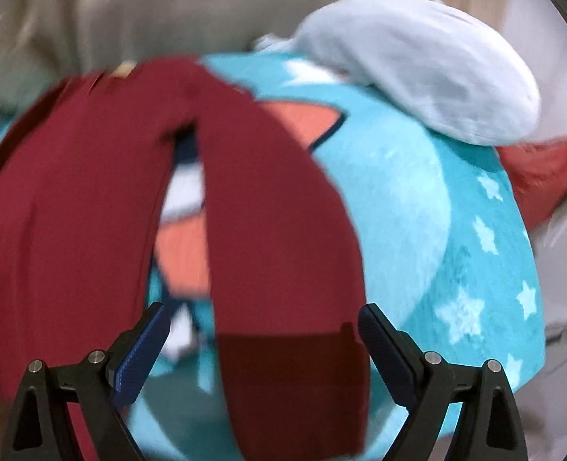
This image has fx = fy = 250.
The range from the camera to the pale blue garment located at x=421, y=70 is 19cm.
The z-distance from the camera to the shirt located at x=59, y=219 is 16cm.
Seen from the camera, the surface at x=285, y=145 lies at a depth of 19cm.
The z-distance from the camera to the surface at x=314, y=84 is 25cm.
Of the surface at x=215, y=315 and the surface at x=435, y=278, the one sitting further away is the surface at x=435, y=278.
